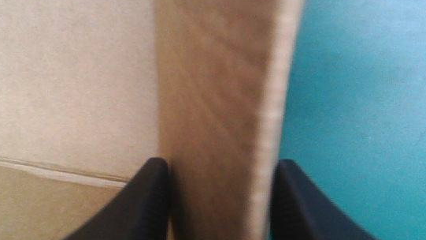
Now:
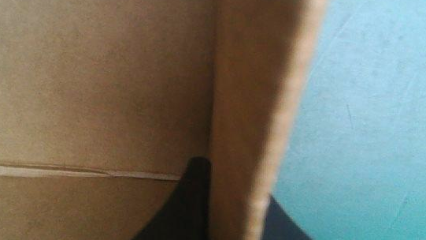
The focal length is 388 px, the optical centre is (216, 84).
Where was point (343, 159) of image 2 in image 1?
[370, 31]
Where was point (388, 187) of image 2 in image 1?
out of view
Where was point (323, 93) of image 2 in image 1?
out of view
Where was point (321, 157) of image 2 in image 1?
[340, 29]
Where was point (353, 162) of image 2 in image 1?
[383, 35]
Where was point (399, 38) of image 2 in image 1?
out of view
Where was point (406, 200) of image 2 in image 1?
out of view
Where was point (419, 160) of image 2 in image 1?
out of view
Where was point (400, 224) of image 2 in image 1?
out of view
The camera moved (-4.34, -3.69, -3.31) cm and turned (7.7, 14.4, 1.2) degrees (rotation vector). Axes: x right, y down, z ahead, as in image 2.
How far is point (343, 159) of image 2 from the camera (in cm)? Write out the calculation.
Same point in image 1: (370, 31)
Lens distortion: small
Without the rotation = (370, 31) rotated by (-7.7, -14.4, -1.2) degrees = (264, 83)
Disparity in x = 264 − 343 = -79 px
Pixels from centre = 264 − 216 = 48 px
Depth = (focal length × move right − pixels from centre × move ahead) ÷ disparity = (388 × (-4.34) − 48 × (-3.31)) ÷ (-79) = (-1683.92 − (-158.88)) ÷ (-79) = -1525.04 ÷ (-79) = 19.3 cm
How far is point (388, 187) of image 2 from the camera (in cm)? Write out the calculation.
Same point in image 1: out of view, so can't triangulate
Estimated depth ≈ 19.7 cm
